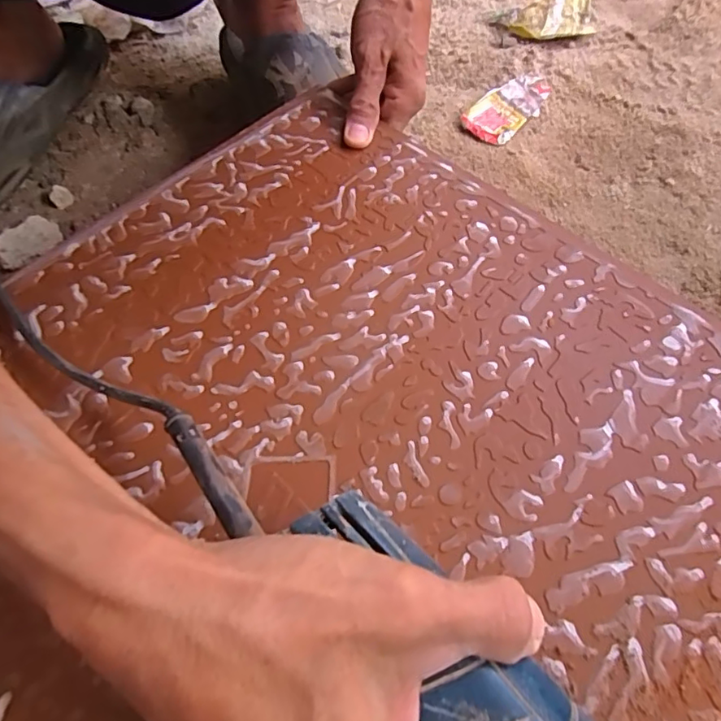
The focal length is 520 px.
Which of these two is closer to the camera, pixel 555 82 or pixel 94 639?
pixel 94 639

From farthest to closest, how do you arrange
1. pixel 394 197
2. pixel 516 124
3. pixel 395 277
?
pixel 516 124 → pixel 394 197 → pixel 395 277

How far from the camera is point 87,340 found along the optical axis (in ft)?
1.093

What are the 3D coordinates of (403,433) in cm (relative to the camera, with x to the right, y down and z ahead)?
(2.4, 3.9, 28.5)

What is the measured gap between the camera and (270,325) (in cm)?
32.6

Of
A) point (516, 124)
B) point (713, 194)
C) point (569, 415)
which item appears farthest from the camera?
point (516, 124)

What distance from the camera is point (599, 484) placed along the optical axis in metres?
0.264

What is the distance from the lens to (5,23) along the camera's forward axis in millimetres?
506

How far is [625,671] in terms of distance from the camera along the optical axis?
8.92 inches

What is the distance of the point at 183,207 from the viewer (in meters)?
0.381

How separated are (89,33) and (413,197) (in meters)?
0.476

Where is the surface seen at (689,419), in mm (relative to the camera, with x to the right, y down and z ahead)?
(180, 32, 275)

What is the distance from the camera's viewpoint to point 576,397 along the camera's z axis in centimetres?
28.6

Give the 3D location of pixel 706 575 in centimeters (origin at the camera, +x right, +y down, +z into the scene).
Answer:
(16.2, 10.0, 24.0)

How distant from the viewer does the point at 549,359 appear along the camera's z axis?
0.980 feet

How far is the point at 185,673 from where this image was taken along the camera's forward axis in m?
0.150

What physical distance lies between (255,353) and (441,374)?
112mm

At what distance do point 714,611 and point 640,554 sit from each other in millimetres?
36

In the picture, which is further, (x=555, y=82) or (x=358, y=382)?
(x=555, y=82)

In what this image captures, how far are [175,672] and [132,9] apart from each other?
48.7cm

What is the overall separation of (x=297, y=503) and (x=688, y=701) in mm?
191

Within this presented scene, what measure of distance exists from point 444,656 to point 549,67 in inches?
23.41

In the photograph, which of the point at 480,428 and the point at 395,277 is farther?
the point at 395,277
